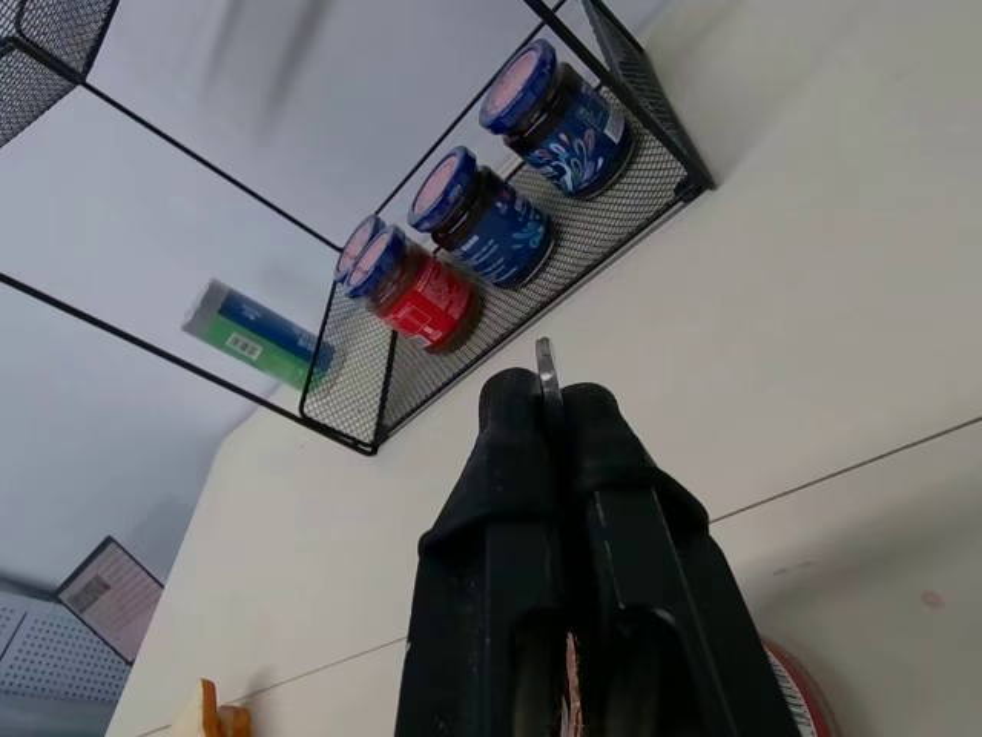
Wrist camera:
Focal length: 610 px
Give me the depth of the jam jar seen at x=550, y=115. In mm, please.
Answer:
It's 335 millimeters away.
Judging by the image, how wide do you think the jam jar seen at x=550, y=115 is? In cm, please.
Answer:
Roughly 5.4 centimeters.
